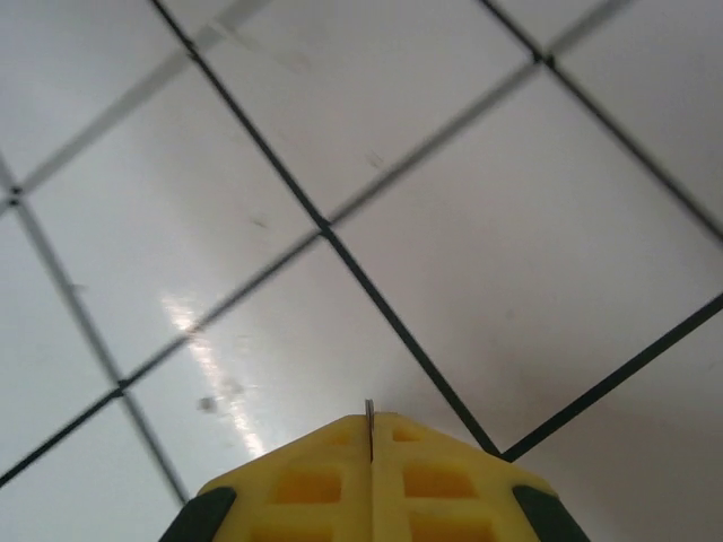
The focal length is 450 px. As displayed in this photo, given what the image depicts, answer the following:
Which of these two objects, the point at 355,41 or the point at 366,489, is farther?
the point at 355,41

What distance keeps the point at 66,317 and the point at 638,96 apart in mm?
231

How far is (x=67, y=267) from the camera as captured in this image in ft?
0.60

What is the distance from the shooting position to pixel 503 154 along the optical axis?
0.16m

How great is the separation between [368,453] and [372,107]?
0.13m

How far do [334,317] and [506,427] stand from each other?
0.07 m

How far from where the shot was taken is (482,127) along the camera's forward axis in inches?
6.32

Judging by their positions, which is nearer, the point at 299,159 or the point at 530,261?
the point at 530,261

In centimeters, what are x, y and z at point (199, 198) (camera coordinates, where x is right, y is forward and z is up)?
(-6.4, 17.7, 3.1)

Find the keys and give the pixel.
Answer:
[368, 410]

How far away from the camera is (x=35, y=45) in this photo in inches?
7.98

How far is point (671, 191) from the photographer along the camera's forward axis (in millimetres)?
146

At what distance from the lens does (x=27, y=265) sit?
7.35 inches

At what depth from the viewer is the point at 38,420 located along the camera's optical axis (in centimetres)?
17.5

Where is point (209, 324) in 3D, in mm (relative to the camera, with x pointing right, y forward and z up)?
(-57, 168, -18)

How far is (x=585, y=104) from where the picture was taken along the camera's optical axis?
15.5 cm

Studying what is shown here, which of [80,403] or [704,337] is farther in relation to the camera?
[80,403]
